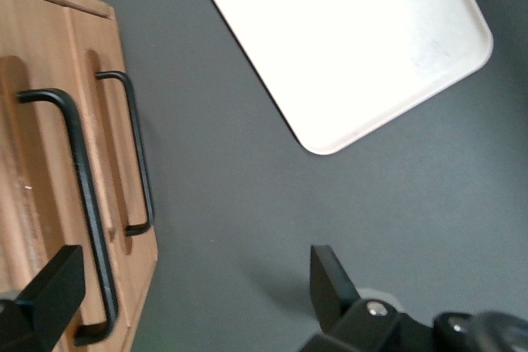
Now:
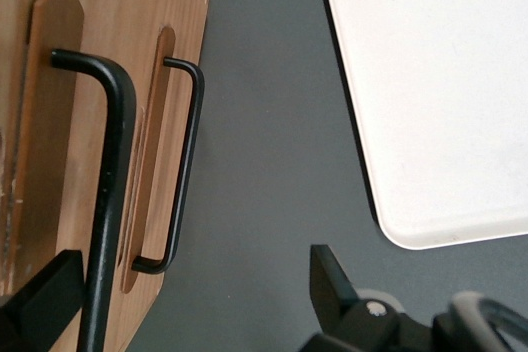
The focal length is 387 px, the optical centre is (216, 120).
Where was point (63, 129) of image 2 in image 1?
[38, 139]
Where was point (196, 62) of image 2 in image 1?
[121, 68]
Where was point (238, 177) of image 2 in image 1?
[185, 146]
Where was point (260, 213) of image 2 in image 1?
[212, 168]
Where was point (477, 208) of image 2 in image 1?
[365, 107]
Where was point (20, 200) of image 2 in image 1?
[29, 187]
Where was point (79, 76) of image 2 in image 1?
[36, 104]
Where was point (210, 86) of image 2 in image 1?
[138, 83]
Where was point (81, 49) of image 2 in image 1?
[32, 87]
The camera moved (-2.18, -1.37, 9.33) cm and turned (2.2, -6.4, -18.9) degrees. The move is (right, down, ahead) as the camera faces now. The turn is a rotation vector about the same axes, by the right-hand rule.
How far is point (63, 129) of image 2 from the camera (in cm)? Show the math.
In image 1: (38, 139)
Lens distortion: small
Corrected for the turn = (38, 139) rotated by (-2.2, 6.4, 18.9) degrees = (88, 103)
Parallax in y = 103 - 129 = -26 px
Pixels from centre = 103 - 120 = -17 px
Depth = (focal length × move down - pixels from centre × move ahead) / parallax = (387 × (-1.37) - (-17) × 9.33) / (-26) = (-530.19 - (-158.61)) / (-26) = -371.58 / (-26) = 14.3 cm
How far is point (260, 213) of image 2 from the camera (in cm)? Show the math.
In image 1: (212, 168)
Lens distortion: small
Corrected for the turn = (212, 168) rotated by (-2.2, 6.4, 18.9) degrees = (237, 186)
Parallax in y = 186 - 213 = -27 px
Pixels from centre = 186 - 120 = 66 px
Depth = (focal length × move down - pixels from centre × move ahead) / parallax = (387 × (-1.37) - 66 × 9.33) / (-27) = (-530.19 - 615.78) / (-27) = -1145.97 / (-27) = 42.4 cm
